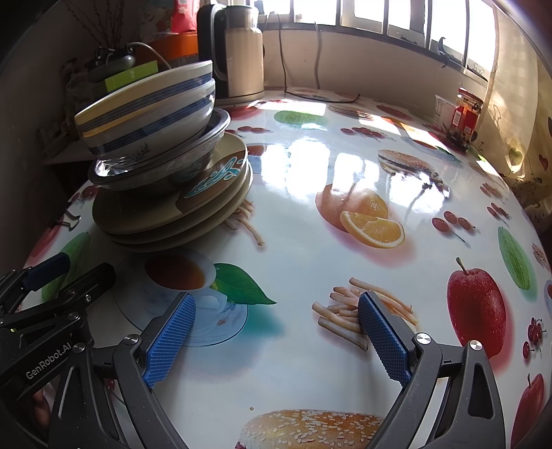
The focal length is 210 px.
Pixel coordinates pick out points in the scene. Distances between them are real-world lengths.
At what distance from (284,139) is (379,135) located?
0.515ft

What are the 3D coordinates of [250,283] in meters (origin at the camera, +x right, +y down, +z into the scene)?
(-0.015, 0.029, 0.125)

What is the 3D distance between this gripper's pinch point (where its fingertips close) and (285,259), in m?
0.022

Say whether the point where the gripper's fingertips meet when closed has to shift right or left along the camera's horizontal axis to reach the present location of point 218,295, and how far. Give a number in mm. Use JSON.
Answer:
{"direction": "left", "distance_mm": 35}

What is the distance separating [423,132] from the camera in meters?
0.322

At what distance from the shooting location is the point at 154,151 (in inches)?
4.17

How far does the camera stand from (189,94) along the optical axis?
97 mm

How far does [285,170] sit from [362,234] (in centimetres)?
9.8

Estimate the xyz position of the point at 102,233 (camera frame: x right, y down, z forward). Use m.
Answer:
(-0.165, -0.001, 0.152)

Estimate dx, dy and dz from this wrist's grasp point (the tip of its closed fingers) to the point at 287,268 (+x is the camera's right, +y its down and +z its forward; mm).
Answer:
(6, -16, 2)

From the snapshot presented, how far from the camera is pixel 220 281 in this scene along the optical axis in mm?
126

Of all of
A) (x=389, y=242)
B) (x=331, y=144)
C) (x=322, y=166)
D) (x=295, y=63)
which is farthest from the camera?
(x=295, y=63)

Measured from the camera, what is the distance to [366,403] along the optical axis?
7.5 cm

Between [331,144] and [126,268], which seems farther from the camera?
[331,144]

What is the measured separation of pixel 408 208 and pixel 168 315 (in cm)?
20.1

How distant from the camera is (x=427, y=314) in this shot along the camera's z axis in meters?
0.104

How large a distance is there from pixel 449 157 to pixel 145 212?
42.3cm

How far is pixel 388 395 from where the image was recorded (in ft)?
0.249

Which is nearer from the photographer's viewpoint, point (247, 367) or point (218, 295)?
point (247, 367)

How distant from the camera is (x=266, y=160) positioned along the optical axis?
0.701 feet

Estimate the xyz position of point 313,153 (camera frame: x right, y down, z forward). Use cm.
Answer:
(4.2, -9.1, 22.4)

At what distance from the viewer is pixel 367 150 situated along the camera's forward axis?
0.771ft

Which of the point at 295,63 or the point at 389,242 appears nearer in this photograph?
the point at 389,242

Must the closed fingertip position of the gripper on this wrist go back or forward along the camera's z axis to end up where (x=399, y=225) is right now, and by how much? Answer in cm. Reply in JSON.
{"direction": "forward", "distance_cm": 2.4}

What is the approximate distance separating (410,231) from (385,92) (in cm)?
57.4

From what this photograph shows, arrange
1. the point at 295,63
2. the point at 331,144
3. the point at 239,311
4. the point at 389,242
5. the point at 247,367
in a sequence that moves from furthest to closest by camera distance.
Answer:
the point at 295,63 > the point at 331,144 > the point at 389,242 > the point at 239,311 > the point at 247,367

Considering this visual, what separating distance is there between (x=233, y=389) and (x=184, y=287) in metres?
0.069
